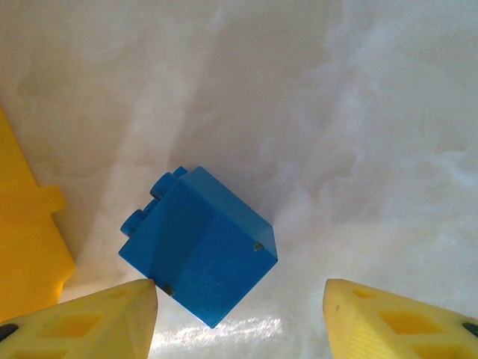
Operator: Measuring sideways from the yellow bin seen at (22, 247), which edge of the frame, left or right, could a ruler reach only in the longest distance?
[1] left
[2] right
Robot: 2
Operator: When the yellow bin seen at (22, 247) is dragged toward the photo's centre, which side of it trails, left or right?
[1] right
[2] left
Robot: 2
